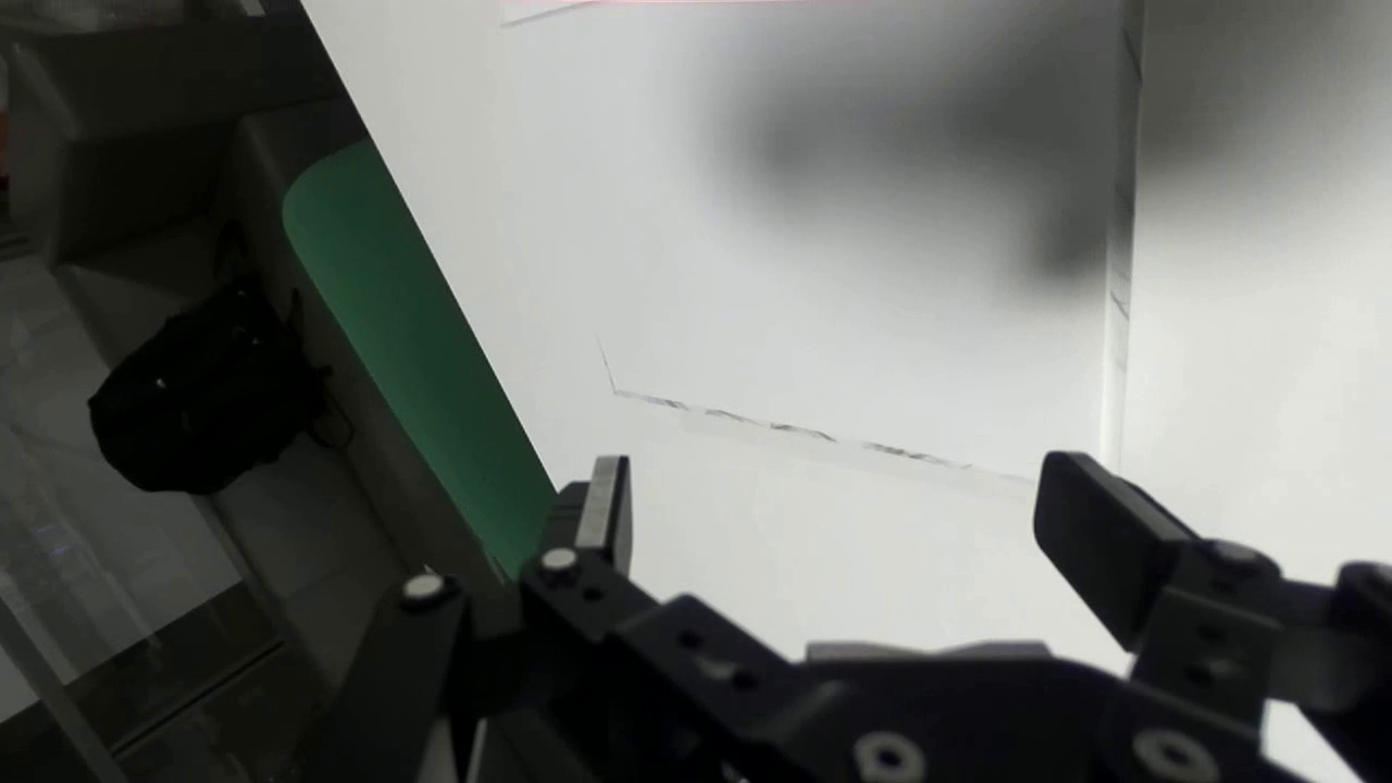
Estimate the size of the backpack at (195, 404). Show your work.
Physical size ≈ 46.2 cm
Opposite edges: (107, 459), (301, 340)
Apparent size = √((301 - 107)² + (459 - 340)²) = 228 px
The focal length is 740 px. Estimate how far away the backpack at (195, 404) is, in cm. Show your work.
Depth = focal length · physical size / apparent size = 740 · 46.2 / 228 = 149.9 cm
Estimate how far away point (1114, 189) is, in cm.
20.2
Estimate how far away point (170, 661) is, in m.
2.226
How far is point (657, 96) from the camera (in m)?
0.313
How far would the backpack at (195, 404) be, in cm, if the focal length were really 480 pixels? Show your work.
Depth = focal length · physical size / apparent size = 480 · 46.2 / 228 = 97.3 cm
